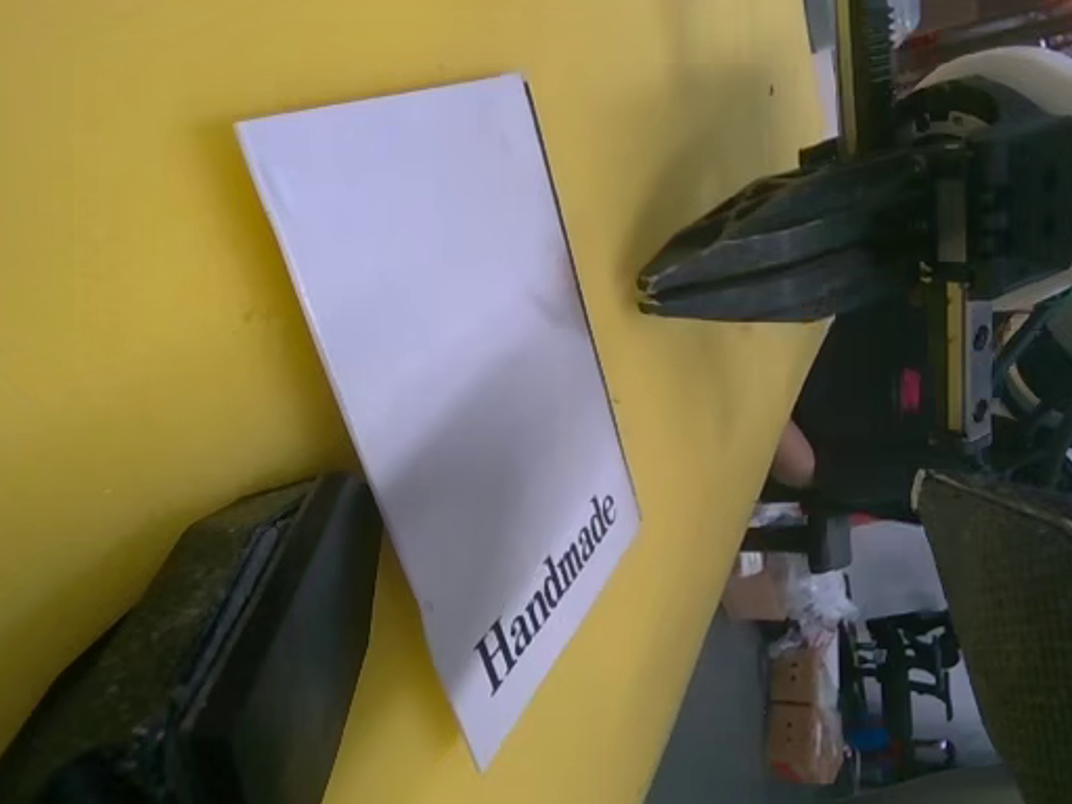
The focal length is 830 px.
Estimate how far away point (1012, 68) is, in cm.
19.8
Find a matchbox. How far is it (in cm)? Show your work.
Position in the image: (463, 453)
Opposite edges: (377, 98), (576, 632)
Apparent span = sqrt((576 - 377)^2 + (632 - 98)^2) = 570 px
Real span ≈ 8.1 cm
Depth = focal length * real span / apparent span = 830 * 8.1 / 570 = 11.8 cm
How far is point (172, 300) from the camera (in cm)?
8.5
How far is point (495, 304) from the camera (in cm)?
11.8
